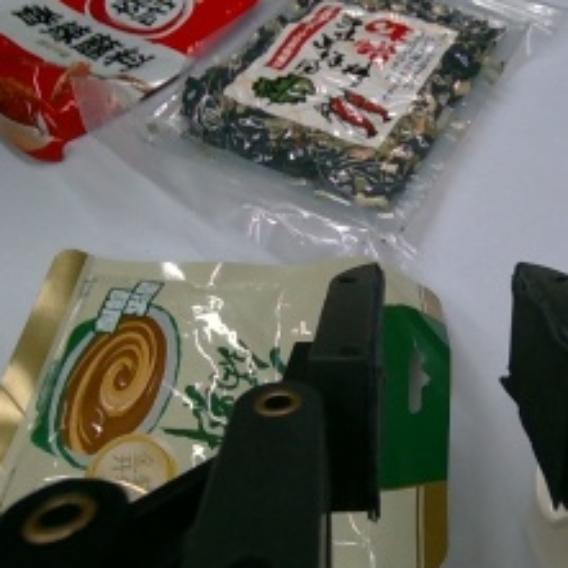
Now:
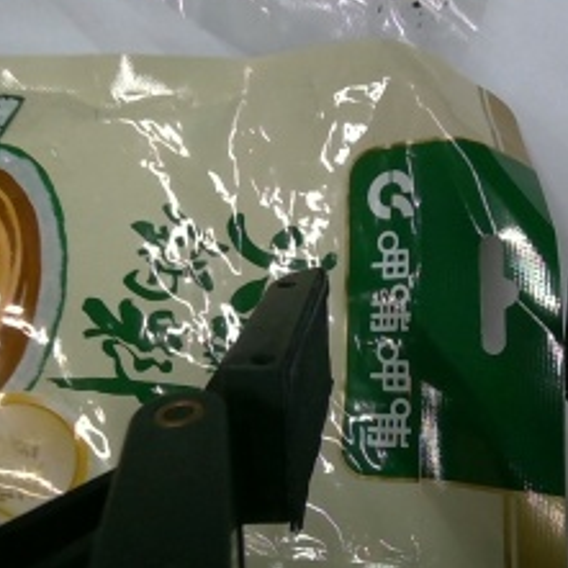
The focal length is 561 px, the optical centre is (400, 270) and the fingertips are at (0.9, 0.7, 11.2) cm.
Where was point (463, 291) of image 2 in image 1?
[400, 379]
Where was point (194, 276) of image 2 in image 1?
[248, 378]
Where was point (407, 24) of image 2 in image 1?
[378, 250]
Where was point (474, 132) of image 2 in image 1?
[411, 302]
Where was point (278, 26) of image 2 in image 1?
[308, 250]
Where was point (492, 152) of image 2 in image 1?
[419, 313]
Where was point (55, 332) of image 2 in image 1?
[167, 403]
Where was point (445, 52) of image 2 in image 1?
[400, 265]
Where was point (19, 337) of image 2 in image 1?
[147, 404]
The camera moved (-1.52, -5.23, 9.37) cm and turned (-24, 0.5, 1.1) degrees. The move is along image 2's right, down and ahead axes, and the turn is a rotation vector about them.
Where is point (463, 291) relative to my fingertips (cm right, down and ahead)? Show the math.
In image 1: (400, 379)
Lens distortion: small
Corrected for the turn = (400, 379) rotated by (24, -0.5, -1.1) degrees = (395, 140)
Disparity in y = 140 - 291 = -151 px
Pixels from centre = 140 - 270 = -130 px
Depth = (focal length · move down - pixels from centre · move ahead) / disparity = (561 · (-5.23) - (-130) · 9.37) / (-151) = (-2934.03 - (-1218.1)) / (-151) = -1715.93 / (-151) = 11.4 cm
Right of the camera = (x - centre x) · depth / focal length = (463 - 400) · 11.4 / 561 = 1.3 cm
Down from the camera = (y - centre y) · depth / focal length = (291 - 270) · 11.4 / 561 = 0.4 cm
From the fingertips = (right, down, depth) - fingertips = (1.3, 0.4, 11.4) - (0.9, 0.7, 11.2) = (0.4, -0.3, 0.2) cm
Is that point where the fingertips would close? yes
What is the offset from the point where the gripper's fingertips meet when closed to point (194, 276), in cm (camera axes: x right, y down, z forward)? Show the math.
In image 1: (248, 378)
Lens distortion: small
Corrected for the turn = (248, 378) rotated by (24, -0.5, -1.1) degrees = (241, 142)
Disparity in y = 142 - 276 = -134 px
Pixels from centre = 142 - 270 = -128 px
Depth = (focal length · move down - pixels from centre · move ahead) / disparity = (561 · (-5.23) - (-128) · 9.37) / (-134) = (-2934.03 - (-1199.36)) / (-134) = -1734.67 / (-134) = 12.9 cm
Right of the camera = (x - centre x) · depth / focal length = (194 - 400) · 12.9 / 561 = -4.7 cm
Down from the camera = (y - centre y) · depth / focal length = (276 - 270) · 12.9 / 561 = 0.1 cm
From the fingertips = (right, down, depth) - fingertips = (-4.7, 0.1, 12.9) - (0.9, 0.7, 11.2) = (-5.6, -0.6, 1.7) cm
Is that point where the fingertips would close? no
